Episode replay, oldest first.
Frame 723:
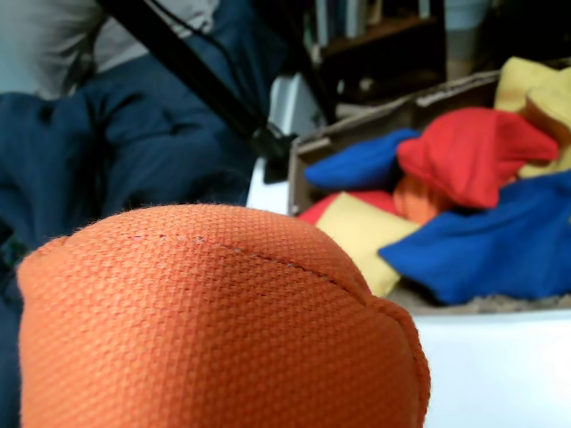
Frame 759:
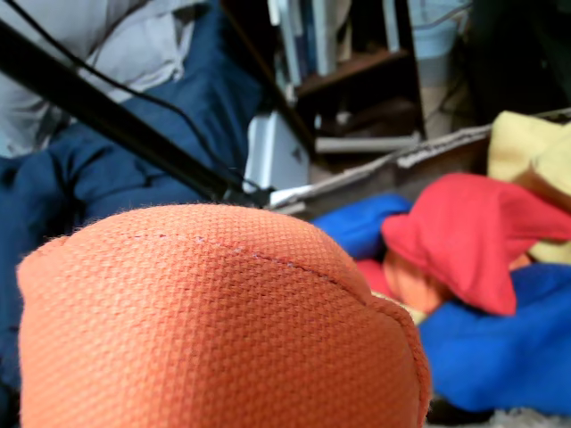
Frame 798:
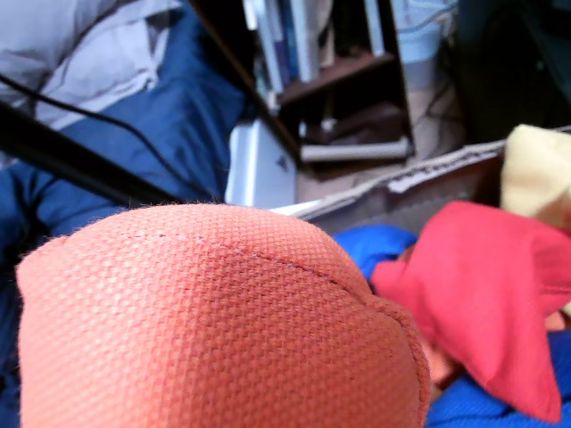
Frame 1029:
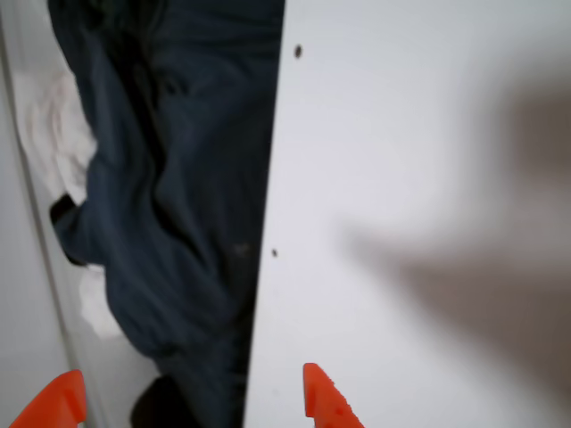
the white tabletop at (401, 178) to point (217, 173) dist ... 11.3 inches
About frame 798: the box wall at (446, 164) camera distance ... 6.3 inches
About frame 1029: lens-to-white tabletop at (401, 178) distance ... 7.4 inches
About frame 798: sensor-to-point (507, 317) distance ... 3.7 inches
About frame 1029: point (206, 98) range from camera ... 15.2 inches
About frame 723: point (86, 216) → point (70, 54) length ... 25.5 inches
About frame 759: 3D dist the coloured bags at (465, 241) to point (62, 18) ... 36.4 inches
